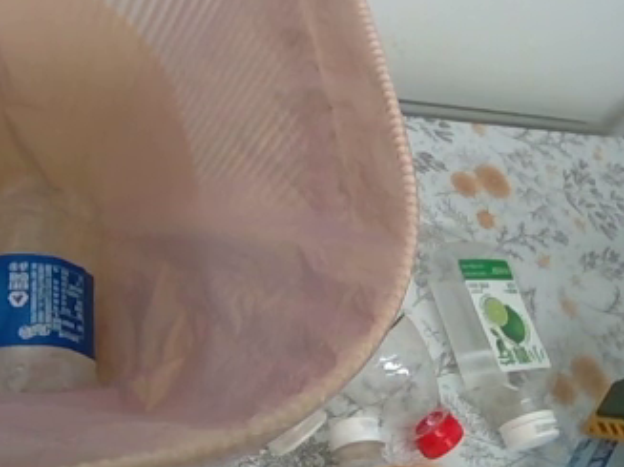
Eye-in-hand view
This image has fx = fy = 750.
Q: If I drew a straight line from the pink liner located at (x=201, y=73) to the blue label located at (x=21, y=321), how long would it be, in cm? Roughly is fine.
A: 12 centimeters
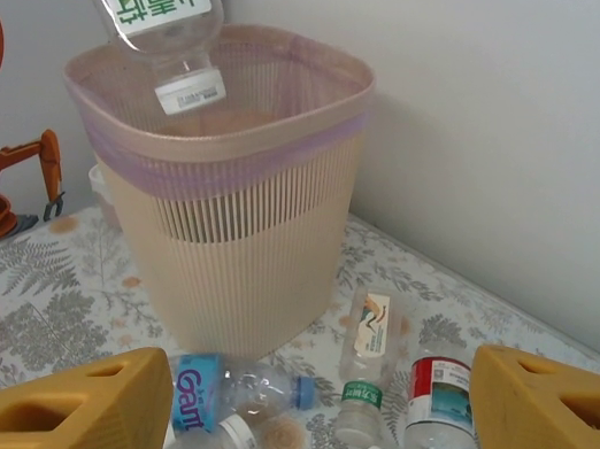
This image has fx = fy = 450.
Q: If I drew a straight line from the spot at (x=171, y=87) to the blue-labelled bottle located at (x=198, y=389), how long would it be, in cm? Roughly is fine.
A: 29 centimeters
